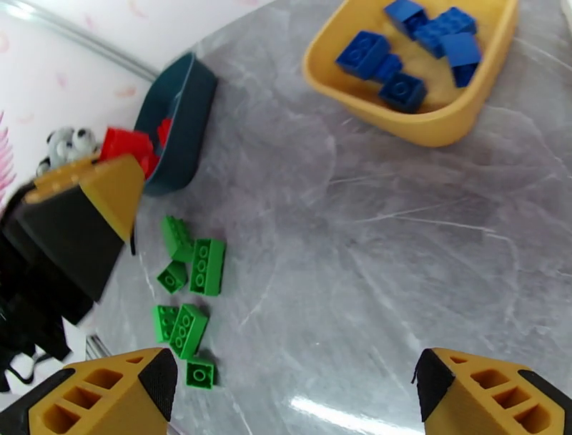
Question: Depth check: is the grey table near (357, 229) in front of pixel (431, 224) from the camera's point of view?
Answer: No

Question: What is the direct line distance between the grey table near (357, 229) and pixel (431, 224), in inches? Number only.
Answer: 2.5

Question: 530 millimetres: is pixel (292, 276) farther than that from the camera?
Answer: No

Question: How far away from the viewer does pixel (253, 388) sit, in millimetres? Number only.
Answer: 269

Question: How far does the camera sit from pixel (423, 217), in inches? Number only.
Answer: 8.6

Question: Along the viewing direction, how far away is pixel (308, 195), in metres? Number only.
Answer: 0.289

